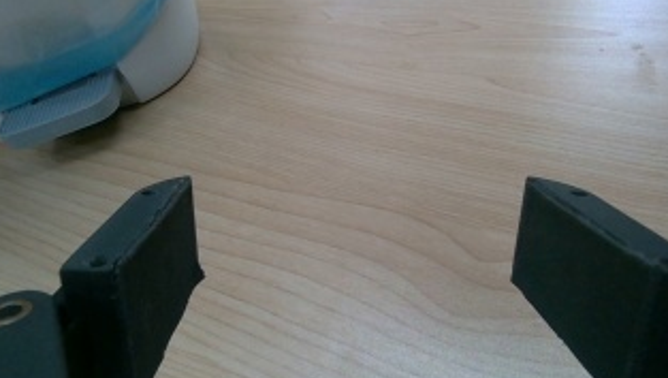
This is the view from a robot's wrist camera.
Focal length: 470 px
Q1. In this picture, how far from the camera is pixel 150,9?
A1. From the lens, pixel 150,9 is about 257 mm away.

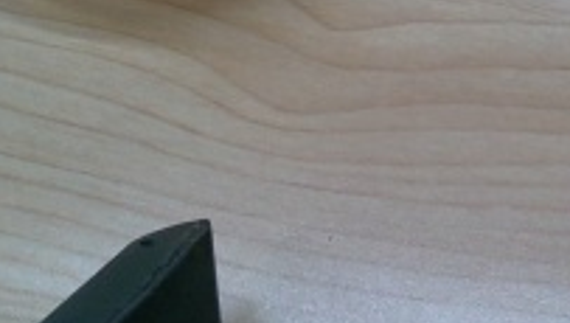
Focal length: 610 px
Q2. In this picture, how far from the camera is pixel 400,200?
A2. From the lens, pixel 400,200 is about 115 mm away.

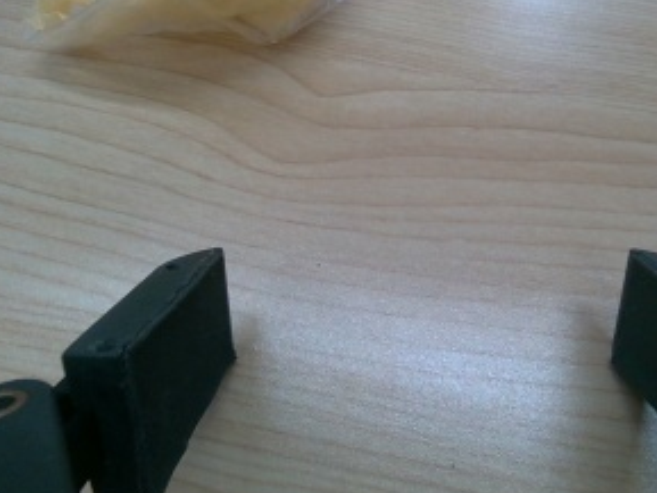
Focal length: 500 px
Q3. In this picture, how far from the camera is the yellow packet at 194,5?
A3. From the lens, the yellow packet at 194,5 is about 139 mm away.

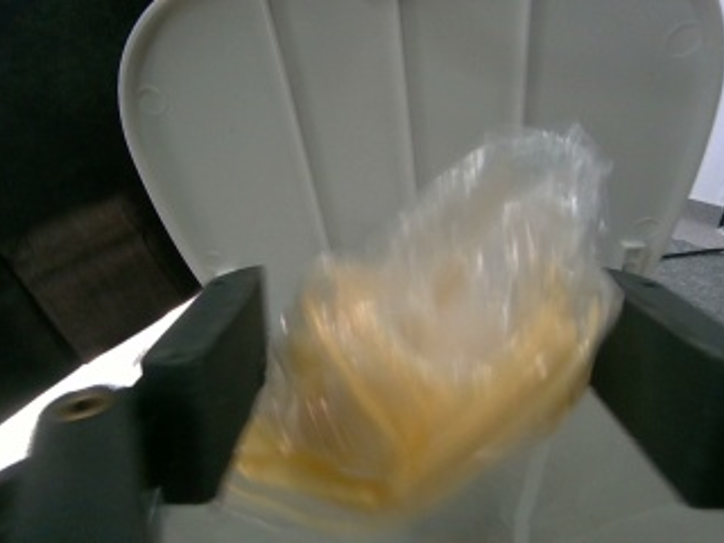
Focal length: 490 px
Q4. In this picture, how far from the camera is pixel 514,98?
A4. From the lens, pixel 514,98 is about 134 mm away.

